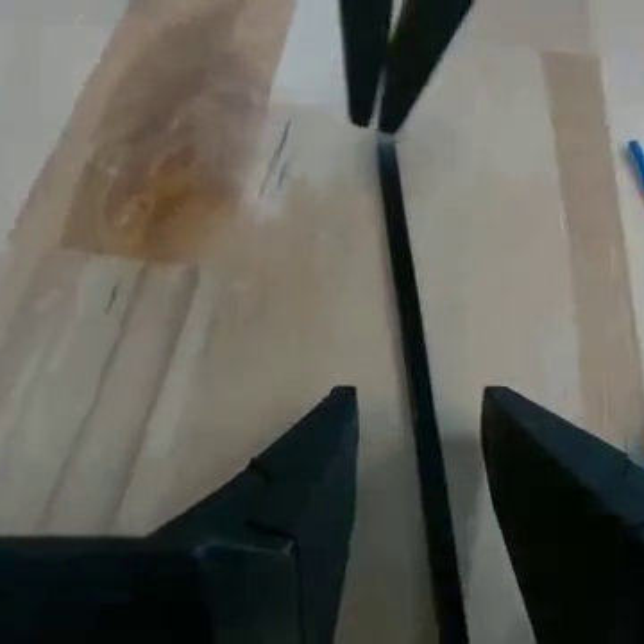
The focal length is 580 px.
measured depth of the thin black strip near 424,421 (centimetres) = 11.0
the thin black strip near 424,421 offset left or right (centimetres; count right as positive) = -0.3
